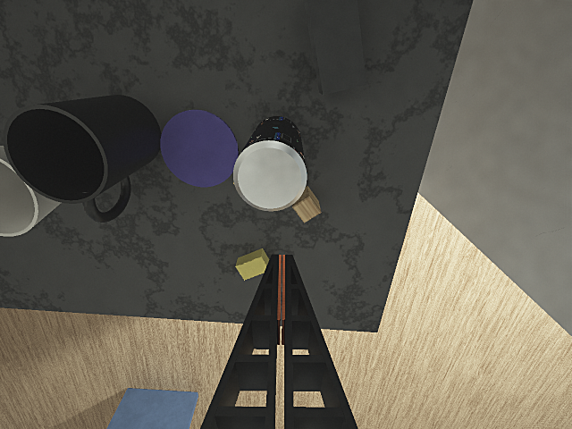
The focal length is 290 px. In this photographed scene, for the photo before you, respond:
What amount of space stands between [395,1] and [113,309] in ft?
1.711

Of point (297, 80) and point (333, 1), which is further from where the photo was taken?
point (297, 80)

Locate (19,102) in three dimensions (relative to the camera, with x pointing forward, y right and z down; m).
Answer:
(0.315, -0.285, -0.120)

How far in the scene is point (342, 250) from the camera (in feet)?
1.278

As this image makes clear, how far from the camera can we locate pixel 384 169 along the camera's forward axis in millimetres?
341

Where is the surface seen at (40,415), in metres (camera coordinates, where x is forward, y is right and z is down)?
(1.761, -1.466, 1.199)

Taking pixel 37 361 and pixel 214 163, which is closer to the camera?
pixel 214 163

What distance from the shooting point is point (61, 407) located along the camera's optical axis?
1724 millimetres

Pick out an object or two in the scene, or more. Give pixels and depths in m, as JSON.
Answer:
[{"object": "can", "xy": [272, 166], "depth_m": 0.203}, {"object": "coaster", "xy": [199, 147], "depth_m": 0.329}, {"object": "mug", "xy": [74, 154], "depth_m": 0.295}, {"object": "block", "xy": [307, 206], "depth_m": 0.324}]

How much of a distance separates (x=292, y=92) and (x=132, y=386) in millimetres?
1914

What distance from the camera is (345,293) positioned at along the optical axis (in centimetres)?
42.1

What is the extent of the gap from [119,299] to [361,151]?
0.396 m

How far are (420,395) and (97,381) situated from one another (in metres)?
1.781

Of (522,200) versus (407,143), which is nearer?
(407,143)

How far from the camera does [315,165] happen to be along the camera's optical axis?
340 millimetres

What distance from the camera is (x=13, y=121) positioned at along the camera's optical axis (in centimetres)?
22.0

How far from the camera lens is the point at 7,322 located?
56.53 inches

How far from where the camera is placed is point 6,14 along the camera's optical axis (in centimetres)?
28.1
